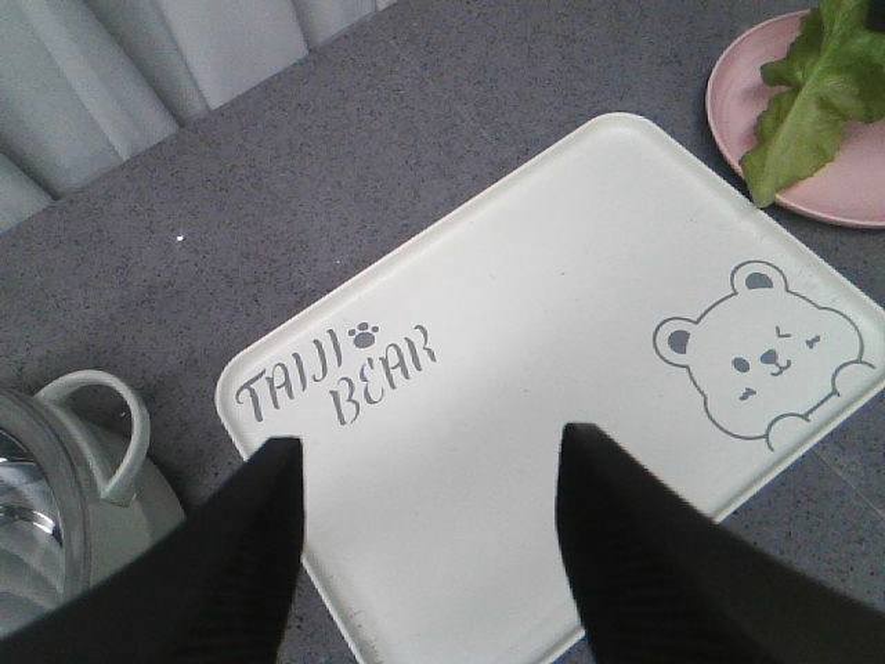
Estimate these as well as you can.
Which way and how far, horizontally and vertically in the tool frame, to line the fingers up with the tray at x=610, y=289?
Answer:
13.0cm right; 9.4cm down
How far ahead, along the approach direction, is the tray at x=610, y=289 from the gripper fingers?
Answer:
33.6cm
